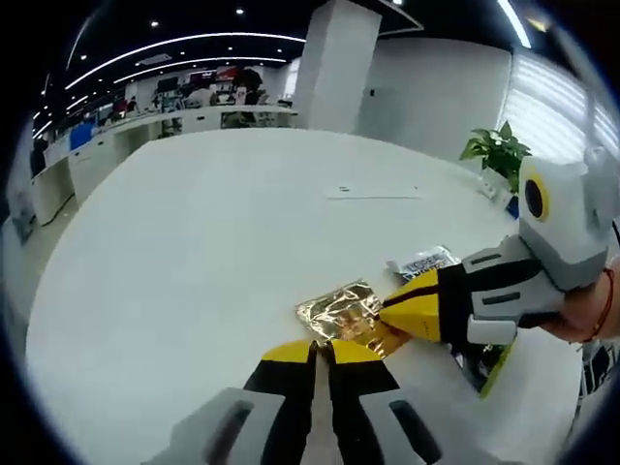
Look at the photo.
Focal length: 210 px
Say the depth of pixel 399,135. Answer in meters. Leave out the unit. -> 2.342
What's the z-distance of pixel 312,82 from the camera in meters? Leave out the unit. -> 1.827
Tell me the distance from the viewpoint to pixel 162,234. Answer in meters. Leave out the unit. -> 0.164
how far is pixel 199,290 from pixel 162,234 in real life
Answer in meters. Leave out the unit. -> 0.089
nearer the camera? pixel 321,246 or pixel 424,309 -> pixel 424,309
